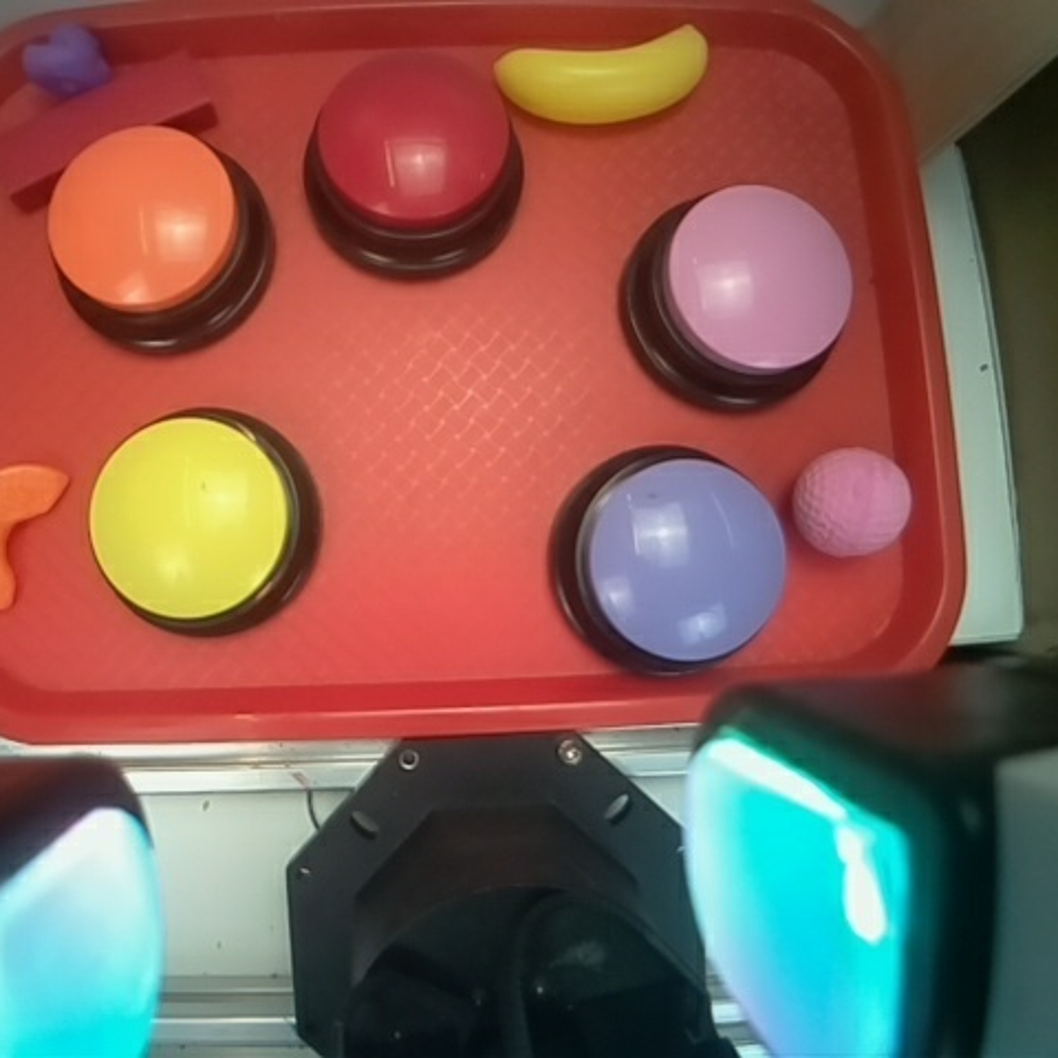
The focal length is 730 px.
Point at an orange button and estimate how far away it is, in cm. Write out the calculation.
Pixel: (142, 221)
Edge pixels: (49, 219), (236, 219)
Size in the image = 236 - 49 = 187 px
Actual size ≈ 6.9 cm
Distance from the camera = focal length · actual size / size in the image = 730 · 6.9 / 187 = 26.9 cm
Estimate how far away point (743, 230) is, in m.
0.257
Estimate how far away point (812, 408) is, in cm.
28.9
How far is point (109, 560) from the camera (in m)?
0.250
